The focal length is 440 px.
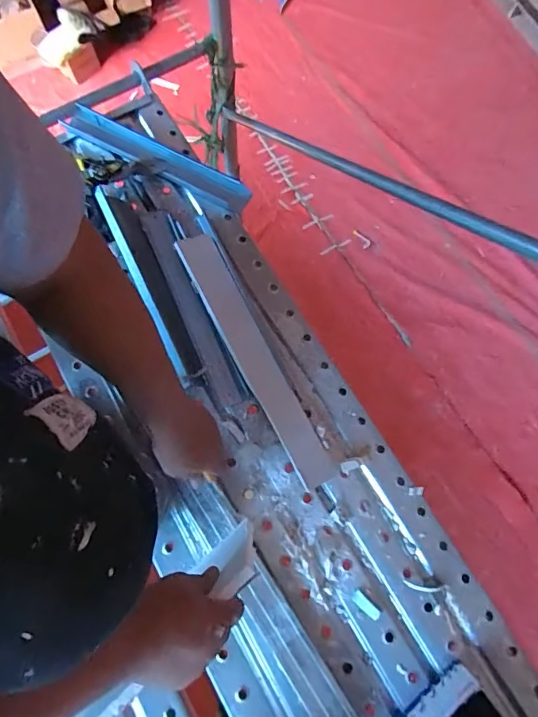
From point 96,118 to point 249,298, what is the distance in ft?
1.464

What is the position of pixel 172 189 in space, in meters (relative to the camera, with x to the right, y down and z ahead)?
(-0.172, -0.301, 0.770)

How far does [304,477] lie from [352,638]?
0.219m

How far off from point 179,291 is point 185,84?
1.994 ft

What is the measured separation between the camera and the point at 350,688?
0.593 meters

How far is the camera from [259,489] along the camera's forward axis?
2.156 ft

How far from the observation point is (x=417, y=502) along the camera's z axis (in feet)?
2.136

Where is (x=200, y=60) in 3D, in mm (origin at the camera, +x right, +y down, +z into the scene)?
(-148, -642, 921)

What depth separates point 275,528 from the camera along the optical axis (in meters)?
0.640

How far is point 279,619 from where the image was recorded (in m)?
0.594

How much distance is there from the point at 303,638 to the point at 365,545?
14.5 cm

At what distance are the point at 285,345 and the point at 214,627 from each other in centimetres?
40.2

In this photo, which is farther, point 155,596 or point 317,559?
point 317,559

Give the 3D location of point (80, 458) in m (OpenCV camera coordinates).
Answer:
(-0.121, 0.064, 0.284)

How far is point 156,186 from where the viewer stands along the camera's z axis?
0.771m

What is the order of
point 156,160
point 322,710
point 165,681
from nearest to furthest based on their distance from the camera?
point 165,681 → point 322,710 → point 156,160

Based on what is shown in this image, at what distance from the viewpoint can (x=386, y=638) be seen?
0.608m

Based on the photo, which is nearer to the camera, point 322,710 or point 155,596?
point 155,596

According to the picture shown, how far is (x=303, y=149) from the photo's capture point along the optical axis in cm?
74.3

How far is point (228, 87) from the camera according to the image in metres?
0.987

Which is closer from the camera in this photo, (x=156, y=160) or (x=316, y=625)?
(x=316, y=625)

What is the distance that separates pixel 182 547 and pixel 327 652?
0.241m

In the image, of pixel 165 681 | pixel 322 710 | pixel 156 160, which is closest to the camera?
pixel 165 681
